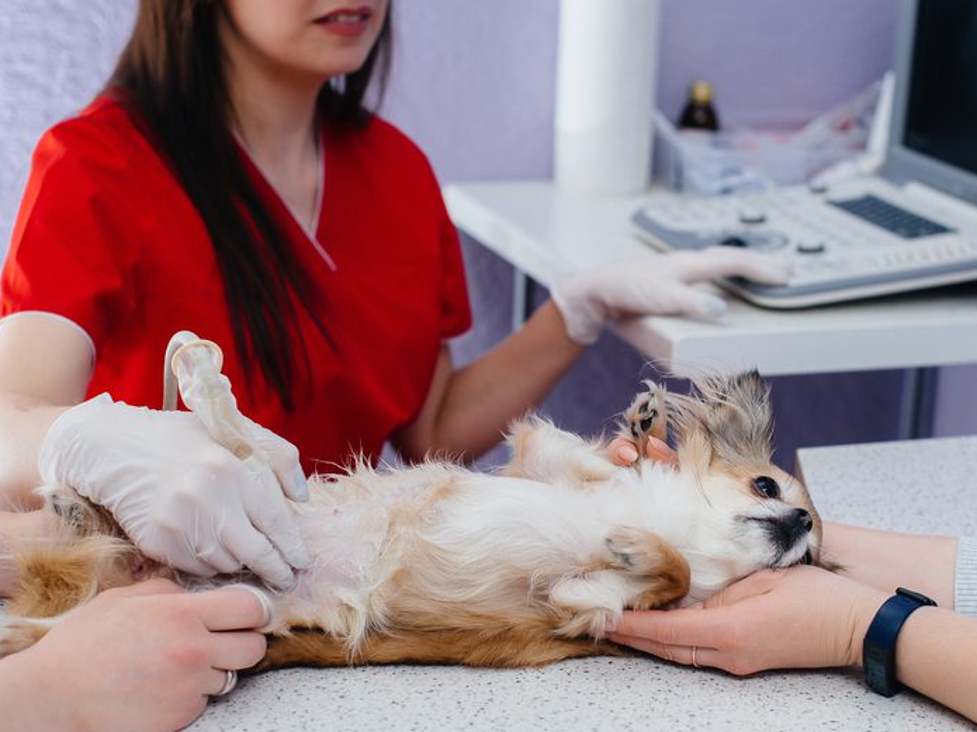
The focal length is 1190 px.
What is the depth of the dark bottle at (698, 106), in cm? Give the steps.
Edges: (698, 81), (698, 131)
True span: about 10.2 cm
Span in the image = 131 - 81 = 50 px
Distance from the camera = focal length * true span / span in the image = 1190 * 10.2 / 50 = 242.8 cm
